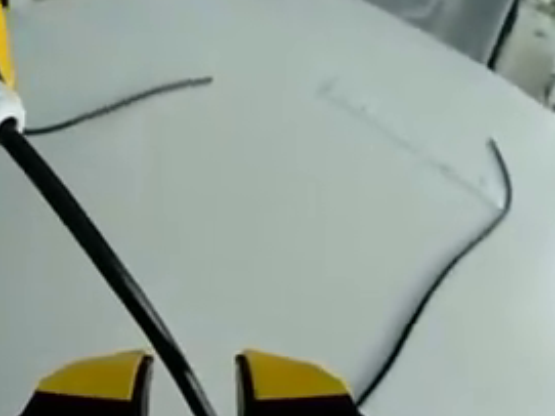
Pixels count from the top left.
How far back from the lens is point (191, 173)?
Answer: 15.7 inches
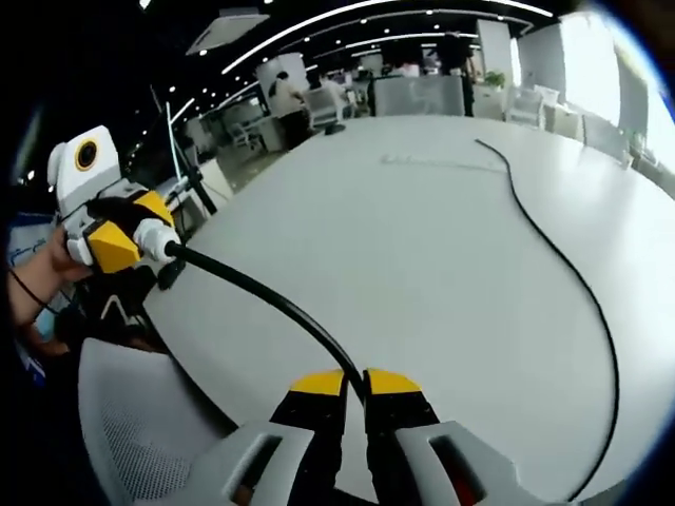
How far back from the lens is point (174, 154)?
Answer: 16.1 inches
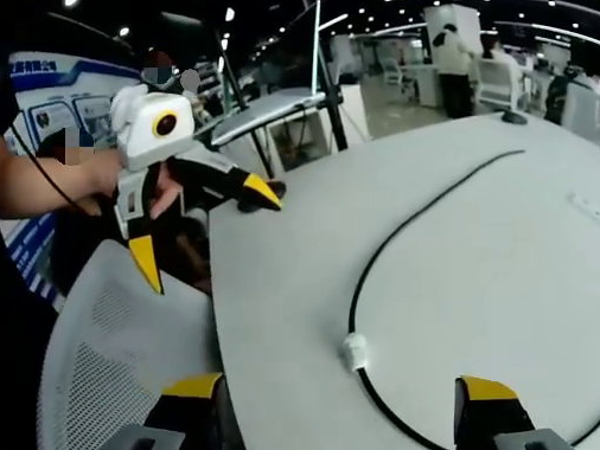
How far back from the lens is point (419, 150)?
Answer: 19.3 inches
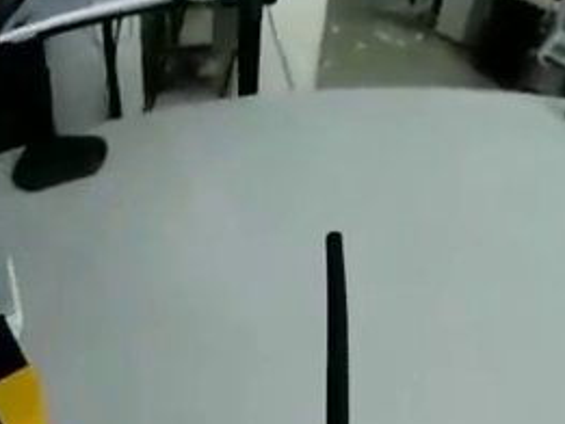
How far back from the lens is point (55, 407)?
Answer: 9.2 inches
